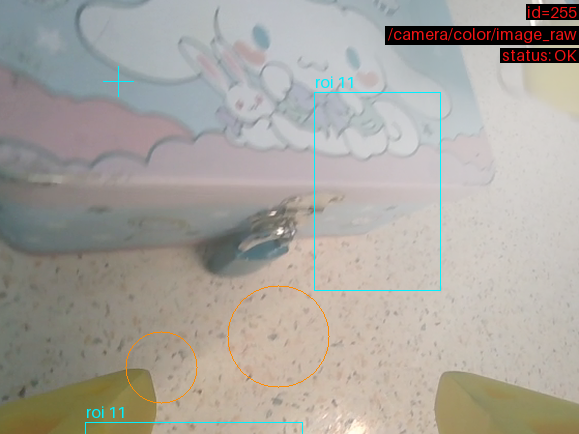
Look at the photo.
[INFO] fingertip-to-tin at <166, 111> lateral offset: 31 mm to the left
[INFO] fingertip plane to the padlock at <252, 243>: 61 mm
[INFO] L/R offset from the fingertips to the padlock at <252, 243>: 16 mm to the left
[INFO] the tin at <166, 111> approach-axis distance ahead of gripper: 30 mm
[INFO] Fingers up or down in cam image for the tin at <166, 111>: up
